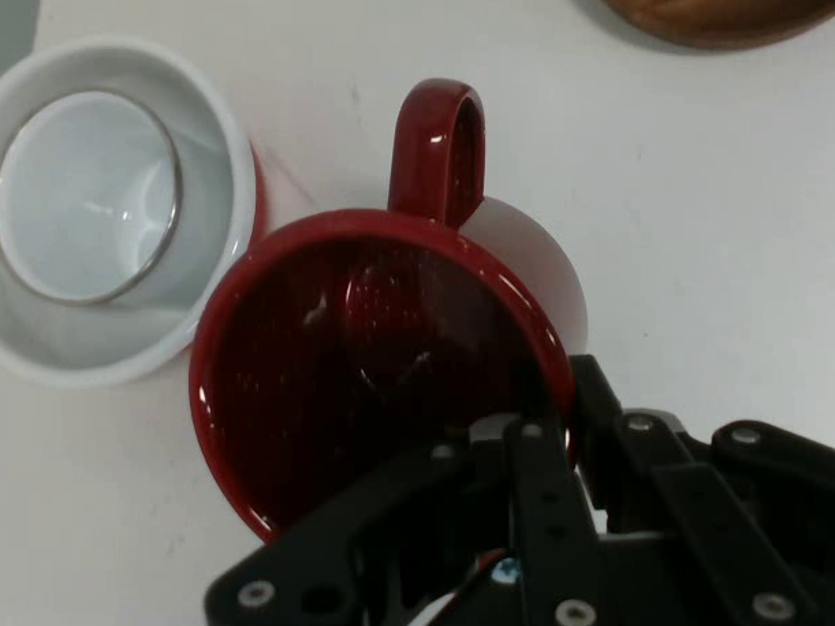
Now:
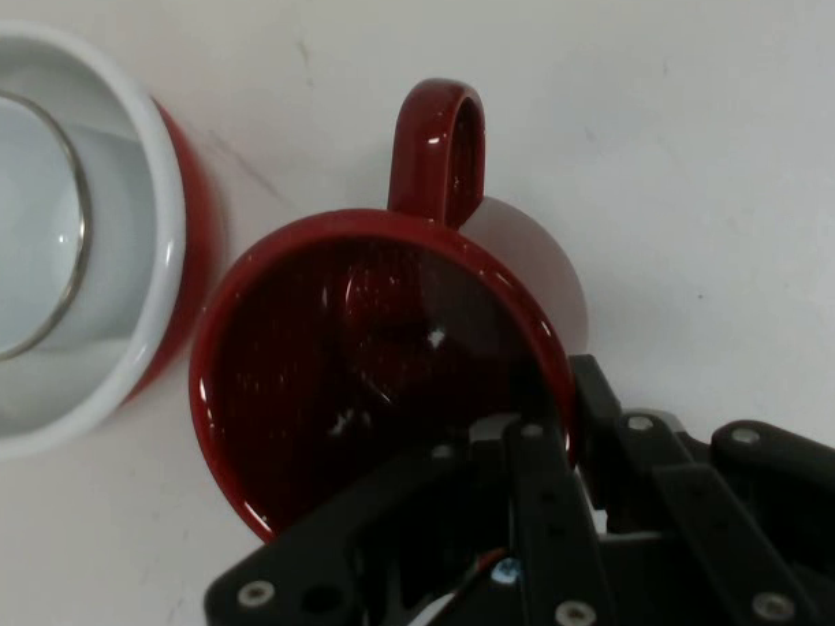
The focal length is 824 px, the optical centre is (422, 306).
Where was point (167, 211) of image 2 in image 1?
[239, 208]
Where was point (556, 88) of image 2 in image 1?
[556, 157]
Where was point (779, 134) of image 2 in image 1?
[721, 218]
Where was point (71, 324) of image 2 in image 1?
[144, 288]
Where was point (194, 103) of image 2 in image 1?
[259, 124]
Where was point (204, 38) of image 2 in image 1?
[275, 74]
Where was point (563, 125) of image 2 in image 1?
[558, 187]
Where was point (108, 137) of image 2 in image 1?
[192, 143]
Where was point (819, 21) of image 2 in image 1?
[761, 137]
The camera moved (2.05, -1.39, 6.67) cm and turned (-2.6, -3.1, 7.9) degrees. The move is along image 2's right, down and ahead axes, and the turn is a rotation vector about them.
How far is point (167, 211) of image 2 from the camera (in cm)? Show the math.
Match in image 1: (239, 208)
Lens distortion: small
Corrected for the turn = (239, 208) rotated by (2.6, 3.1, -7.9) degrees = (270, 194)
Disparity in x = 270 - 167 = 103 px
Pixels from centre = 270 - 422 = -152 px
Depth = (focal length × move right - pixels from centre × move ahead) / disparity = (824 × 2.05 - (-152) × 6.67) / 103 = (1689.2 - (-1013.84)) / 103 = 2703.04 / 103 = 26.2 cm
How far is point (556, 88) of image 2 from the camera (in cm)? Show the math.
Match in image 1: (556, 157)
Lens distortion: small
Corrected for the turn = (556, 157) rotated by (2.6, 3.1, -7.9) degrees = (579, 96)
Disparity in x = 579 - 556 = 23 px
Pixels from centre = 579 - 422 = 157 px
Depth = (focal length × move right - pixels from centre × move ahead) / disparity = (824 × 2.05 - 157 × 6.67) / 23 = (1689.2 - 1047.19) / 23 = 642.01 / 23 = 27.9 cm
